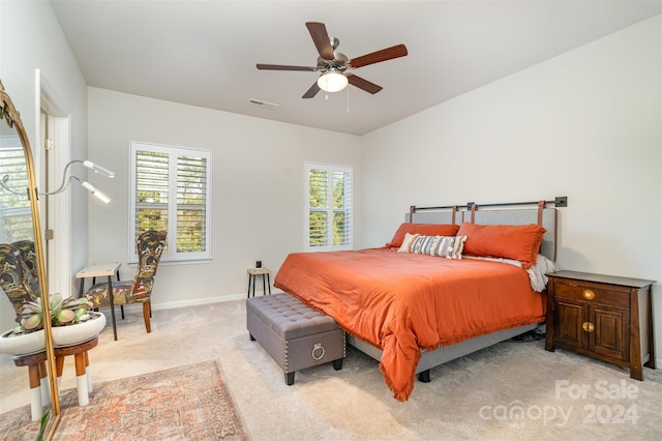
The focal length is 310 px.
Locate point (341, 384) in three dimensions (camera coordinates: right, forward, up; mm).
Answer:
(80, 2246, -1206)

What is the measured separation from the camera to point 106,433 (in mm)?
1729

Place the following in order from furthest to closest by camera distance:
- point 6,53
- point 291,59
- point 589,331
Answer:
1. point 291,59
2. point 589,331
3. point 6,53

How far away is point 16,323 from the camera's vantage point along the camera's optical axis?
1.49 m

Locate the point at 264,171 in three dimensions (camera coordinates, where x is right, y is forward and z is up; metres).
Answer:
(-1.10, 5.04, 0.81)

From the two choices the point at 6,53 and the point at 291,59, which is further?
the point at 291,59

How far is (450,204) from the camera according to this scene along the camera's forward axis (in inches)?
169

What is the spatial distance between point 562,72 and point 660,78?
77cm

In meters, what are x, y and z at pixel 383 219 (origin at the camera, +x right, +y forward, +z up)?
(0.94, 5.51, 0.01)

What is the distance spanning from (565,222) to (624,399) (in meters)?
1.63

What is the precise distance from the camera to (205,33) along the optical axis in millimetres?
2742

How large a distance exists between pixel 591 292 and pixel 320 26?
2.97 m

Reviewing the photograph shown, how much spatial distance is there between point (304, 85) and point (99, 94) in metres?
2.64

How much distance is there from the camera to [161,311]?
412 cm

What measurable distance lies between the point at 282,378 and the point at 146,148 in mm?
3587

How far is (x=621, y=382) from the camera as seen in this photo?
7.47ft

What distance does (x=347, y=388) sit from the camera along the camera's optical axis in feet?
7.18

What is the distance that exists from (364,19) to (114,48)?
2.44 metres

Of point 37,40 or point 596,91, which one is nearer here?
point 37,40

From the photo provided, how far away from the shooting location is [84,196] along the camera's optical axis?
3.75 metres

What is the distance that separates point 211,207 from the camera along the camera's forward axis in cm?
457

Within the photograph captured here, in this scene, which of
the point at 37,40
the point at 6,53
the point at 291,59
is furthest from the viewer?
the point at 291,59
